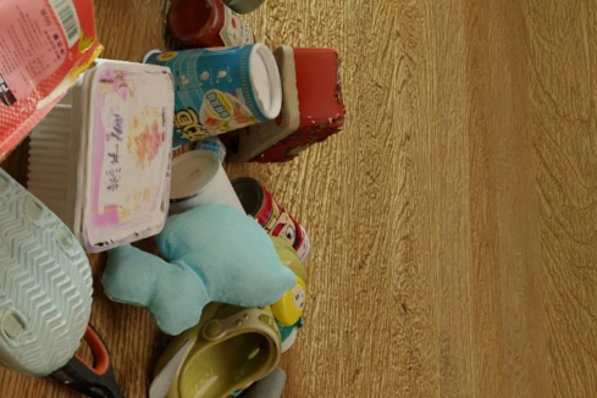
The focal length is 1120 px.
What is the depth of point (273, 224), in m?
1.137
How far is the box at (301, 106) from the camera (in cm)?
112.3
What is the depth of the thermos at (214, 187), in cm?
104.9
